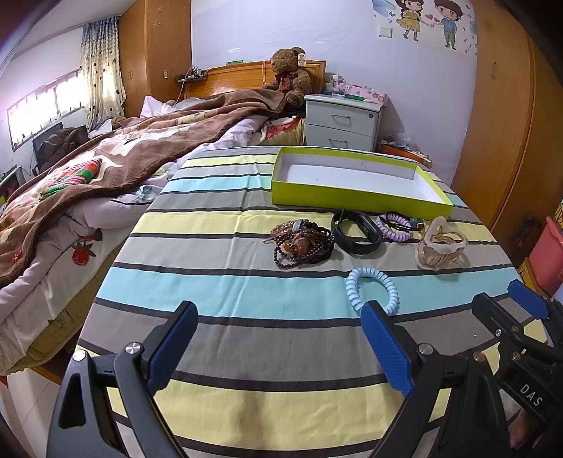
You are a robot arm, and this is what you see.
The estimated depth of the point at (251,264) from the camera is 20.9 centimeters.
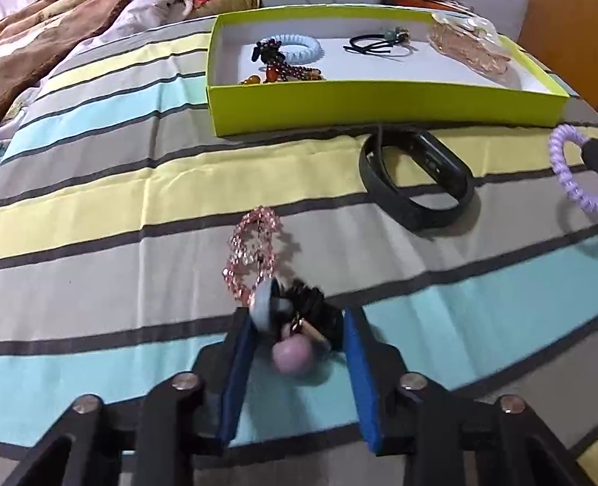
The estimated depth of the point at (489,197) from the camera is 16.8 centimeters.
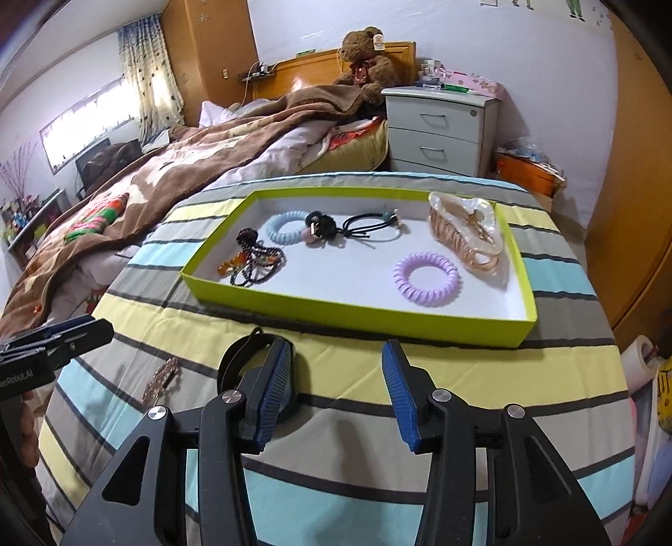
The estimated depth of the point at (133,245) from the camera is 45.0 centimeters.
